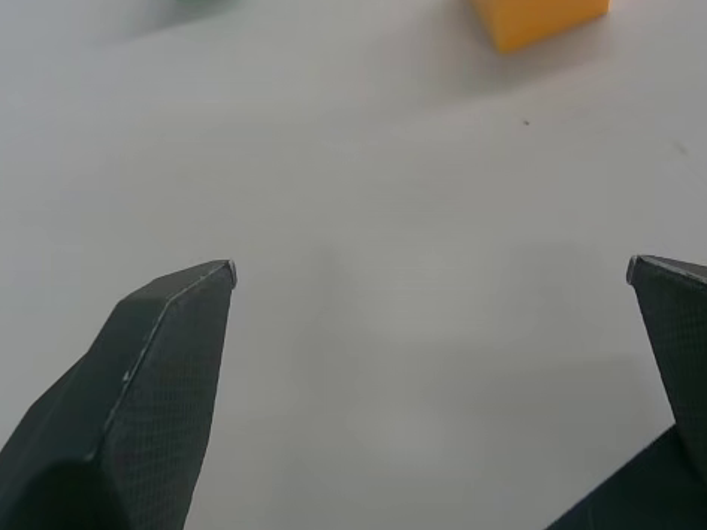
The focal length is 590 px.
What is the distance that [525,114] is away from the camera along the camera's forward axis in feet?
0.44

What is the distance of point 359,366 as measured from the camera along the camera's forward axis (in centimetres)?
12.3

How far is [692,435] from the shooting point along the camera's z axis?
0.08m

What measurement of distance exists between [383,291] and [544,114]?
56 millimetres

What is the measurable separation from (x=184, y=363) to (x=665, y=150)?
106 mm

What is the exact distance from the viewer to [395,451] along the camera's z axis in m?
0.12

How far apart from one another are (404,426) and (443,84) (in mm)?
82

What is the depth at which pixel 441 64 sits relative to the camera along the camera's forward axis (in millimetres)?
146

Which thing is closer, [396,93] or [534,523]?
[534,523]

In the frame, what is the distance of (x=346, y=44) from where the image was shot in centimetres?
15.9

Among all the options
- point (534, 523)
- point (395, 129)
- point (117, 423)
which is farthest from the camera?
point (395, 129)

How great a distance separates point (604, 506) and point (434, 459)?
0.03 meters

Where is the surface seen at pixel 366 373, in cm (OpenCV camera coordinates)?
(0.3, 2.2, 12.2)

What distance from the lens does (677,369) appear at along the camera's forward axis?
8.5 centimetres

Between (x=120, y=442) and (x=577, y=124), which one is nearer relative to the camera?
(x=120, y=442)

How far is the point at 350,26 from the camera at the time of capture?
0.531 feet

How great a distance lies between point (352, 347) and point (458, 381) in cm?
2.3

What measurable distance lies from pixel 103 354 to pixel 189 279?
2.1 centimetres

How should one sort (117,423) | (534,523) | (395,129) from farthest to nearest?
(395,129)
(534,523)
(117,423)

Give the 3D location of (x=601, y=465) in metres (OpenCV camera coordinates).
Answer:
(0.043, 0.035, 0.102)

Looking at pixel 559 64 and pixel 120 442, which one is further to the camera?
pixel 559 64

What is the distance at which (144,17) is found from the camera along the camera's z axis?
0.630 ft

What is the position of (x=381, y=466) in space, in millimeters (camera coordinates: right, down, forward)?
(5, 38, 114)
